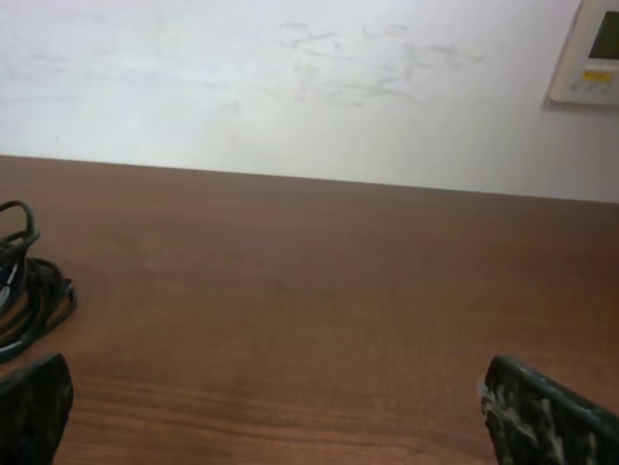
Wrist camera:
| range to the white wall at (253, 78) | 56.3 cm |
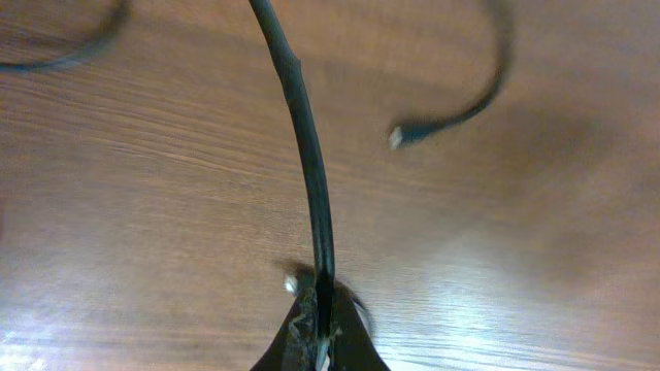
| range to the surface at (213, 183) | 26.9 cm |
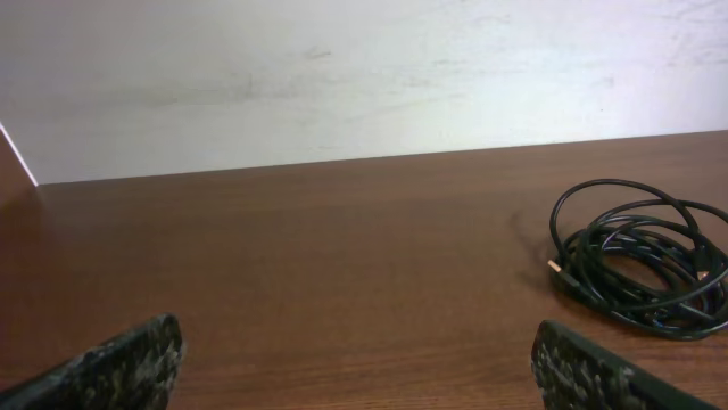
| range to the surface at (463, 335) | 30.1 cm |
